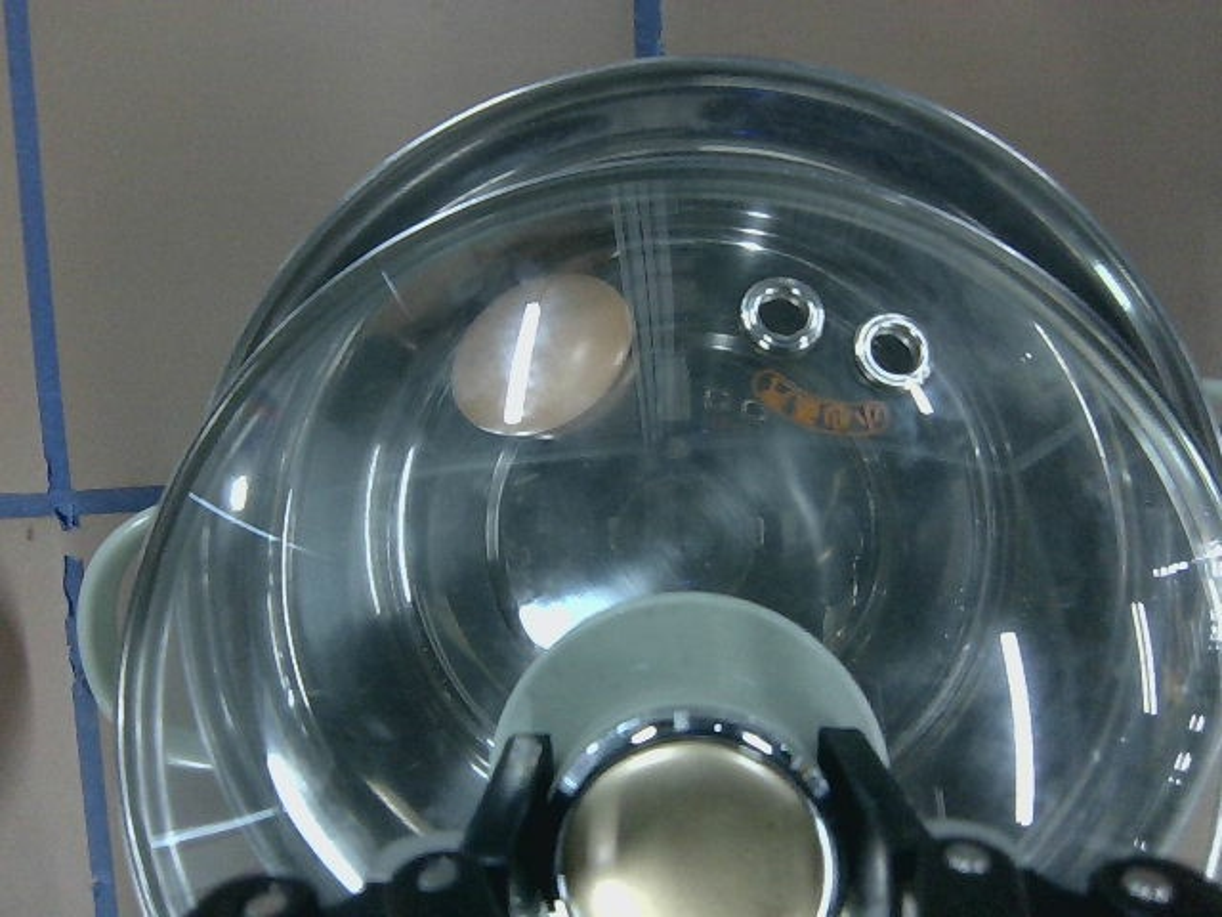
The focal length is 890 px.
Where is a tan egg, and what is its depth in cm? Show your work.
Location: (545, 352)
Endpoints: (474, 422), (609, 287)
Size in pixels = √((609 − 474)² + (422 − 287)²) = 191 px
Actual size ≈ 5.5 cm
Distance = focal length × actual size ÷ size in pixels = 890 × 5.5 ÷ 191 = 25.6 cm
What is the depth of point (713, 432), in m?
0.277
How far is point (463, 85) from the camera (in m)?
0.330
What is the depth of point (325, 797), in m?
0.227
